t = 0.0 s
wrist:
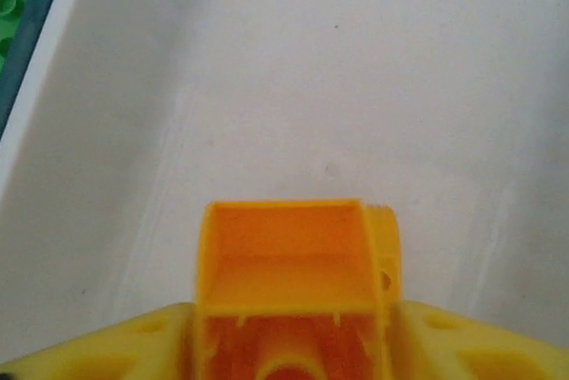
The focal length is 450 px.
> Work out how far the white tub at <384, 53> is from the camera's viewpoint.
17.6 centimeters
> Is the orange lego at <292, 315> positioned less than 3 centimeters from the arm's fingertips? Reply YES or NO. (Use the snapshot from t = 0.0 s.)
YES
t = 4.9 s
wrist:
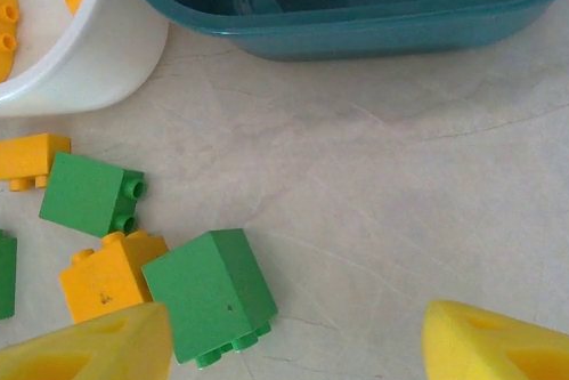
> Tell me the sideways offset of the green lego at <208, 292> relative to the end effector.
Left by 3.0 centimeters
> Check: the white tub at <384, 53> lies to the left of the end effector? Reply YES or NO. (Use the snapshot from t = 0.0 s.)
NO
